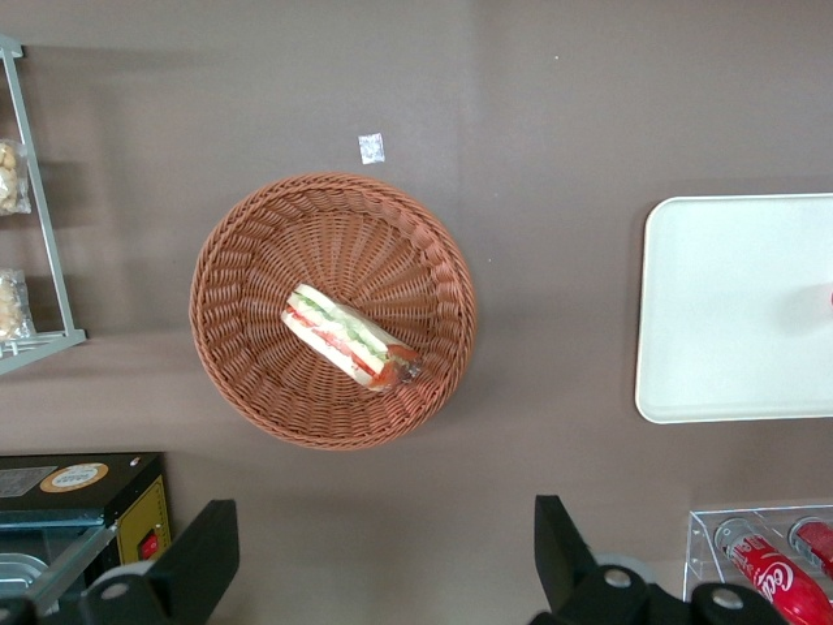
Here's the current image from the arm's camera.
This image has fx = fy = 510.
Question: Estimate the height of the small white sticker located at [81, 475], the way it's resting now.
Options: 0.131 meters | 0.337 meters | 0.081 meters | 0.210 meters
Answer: 0.081 meters

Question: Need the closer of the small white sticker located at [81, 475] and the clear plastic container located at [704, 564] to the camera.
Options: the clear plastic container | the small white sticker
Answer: the small white sticker

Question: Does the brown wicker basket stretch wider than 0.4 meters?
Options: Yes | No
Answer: No

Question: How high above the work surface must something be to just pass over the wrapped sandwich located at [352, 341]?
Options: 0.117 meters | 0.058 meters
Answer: 0.117 meters

